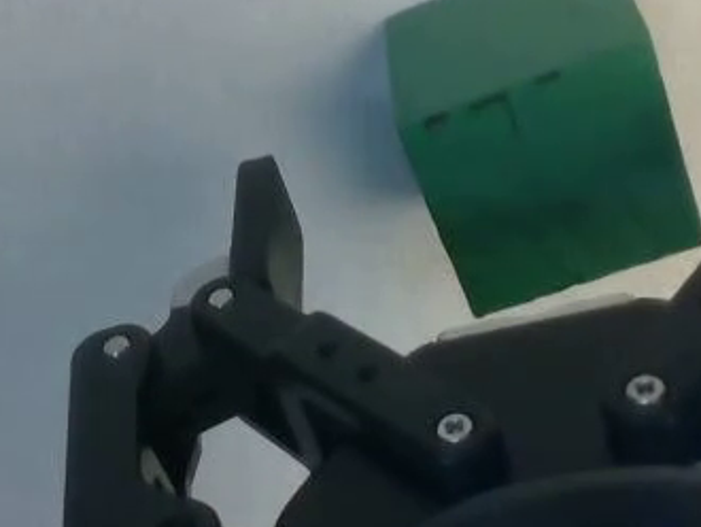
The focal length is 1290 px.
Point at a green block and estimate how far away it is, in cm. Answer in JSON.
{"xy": [546, 151], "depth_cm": 23.2}
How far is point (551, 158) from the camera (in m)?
0.232
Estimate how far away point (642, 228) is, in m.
0.241
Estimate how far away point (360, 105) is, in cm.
29.4
